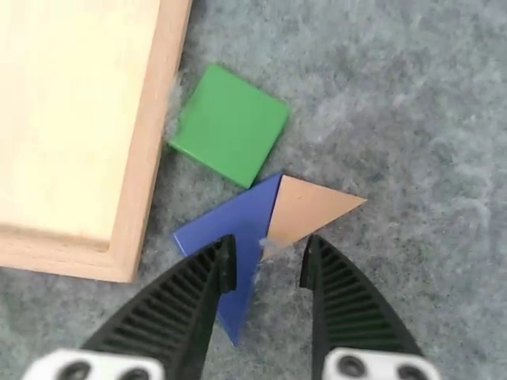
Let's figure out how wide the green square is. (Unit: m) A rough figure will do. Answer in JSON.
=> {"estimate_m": 0.04}
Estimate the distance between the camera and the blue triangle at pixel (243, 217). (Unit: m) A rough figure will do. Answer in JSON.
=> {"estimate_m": 0.14}
